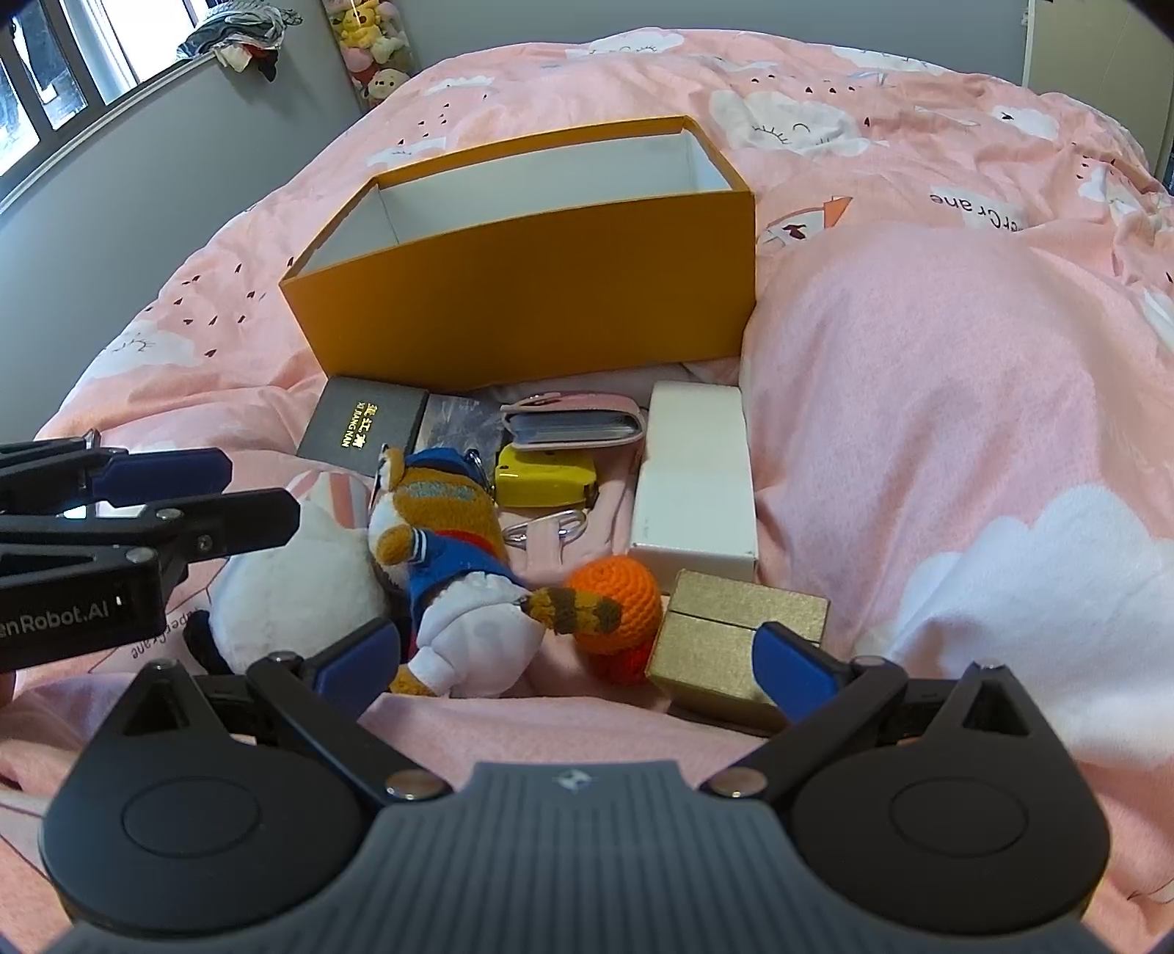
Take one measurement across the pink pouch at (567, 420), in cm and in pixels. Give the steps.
True size ≈ 7.5 cm
Edge pixels: (504, 422), (644, 418)
Size in the image = √((644 − 504)² + (422 − 418)²) = 140 px
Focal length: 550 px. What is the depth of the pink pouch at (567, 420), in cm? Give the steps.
Distance = focal length × true size ÷ size in the image = 550 × 7.5 ÷ 140 = 29.5 cm
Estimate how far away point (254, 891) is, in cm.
3.5
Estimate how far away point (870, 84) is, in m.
0.614
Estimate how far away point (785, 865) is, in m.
0.041
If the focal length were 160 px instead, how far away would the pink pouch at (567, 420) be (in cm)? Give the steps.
Distance = focal length × true size ÷ size in the image = 160 × 7.5 ÷ 140 = 8.6 cm
